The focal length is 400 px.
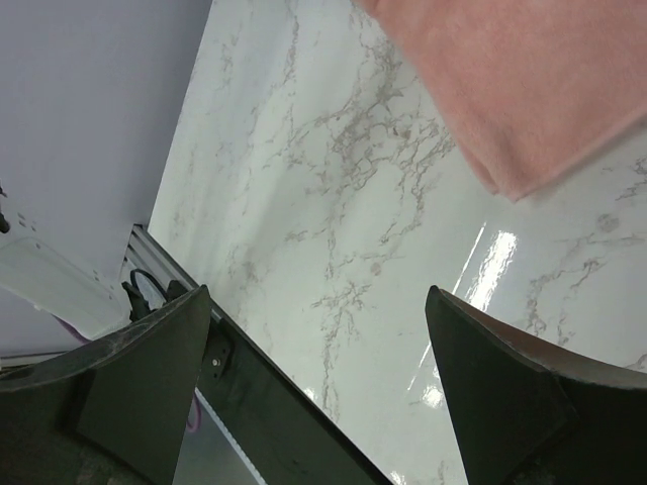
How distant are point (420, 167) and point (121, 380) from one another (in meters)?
0.333

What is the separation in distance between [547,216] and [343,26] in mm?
316

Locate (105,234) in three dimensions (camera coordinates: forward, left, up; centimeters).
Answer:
(77.0, 42.3, 1.7)

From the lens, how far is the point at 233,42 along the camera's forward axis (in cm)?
61.1

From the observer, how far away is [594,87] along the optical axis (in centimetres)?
28.1

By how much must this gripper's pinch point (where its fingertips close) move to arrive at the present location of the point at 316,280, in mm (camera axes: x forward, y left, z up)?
(299, 3, -21)

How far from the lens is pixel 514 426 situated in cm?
8.3

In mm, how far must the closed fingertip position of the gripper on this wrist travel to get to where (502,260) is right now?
220

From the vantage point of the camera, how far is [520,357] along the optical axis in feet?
0.275

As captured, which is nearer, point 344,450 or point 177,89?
point 344,450

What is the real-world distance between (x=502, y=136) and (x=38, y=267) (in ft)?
1.427

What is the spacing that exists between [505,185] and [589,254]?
0.080 m

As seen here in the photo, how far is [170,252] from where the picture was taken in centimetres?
68.7

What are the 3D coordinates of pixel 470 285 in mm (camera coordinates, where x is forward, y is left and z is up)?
(329, -124, -35)

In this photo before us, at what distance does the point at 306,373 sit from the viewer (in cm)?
44.5

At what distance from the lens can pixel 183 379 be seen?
12.2 cm

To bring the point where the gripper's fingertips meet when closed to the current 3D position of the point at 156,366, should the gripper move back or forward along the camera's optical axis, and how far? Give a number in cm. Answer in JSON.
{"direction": "back", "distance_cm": 4.6}

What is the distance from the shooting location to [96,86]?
2.157 feet

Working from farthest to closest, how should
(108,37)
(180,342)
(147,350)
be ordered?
(108,37) > (180,342) > (147,350)

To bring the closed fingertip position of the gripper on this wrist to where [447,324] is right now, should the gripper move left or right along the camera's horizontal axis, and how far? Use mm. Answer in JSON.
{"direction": "right", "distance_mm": 42}

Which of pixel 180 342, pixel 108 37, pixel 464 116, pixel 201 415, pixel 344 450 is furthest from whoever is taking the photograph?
pixel 108 37

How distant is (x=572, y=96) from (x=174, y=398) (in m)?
0.328

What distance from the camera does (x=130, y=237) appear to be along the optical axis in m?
0.800

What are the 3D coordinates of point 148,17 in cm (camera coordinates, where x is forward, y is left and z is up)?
(66.6, 29.5, 38.5)

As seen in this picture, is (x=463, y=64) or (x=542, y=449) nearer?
(x=542, y=449)

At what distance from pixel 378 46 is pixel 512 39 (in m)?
0.141
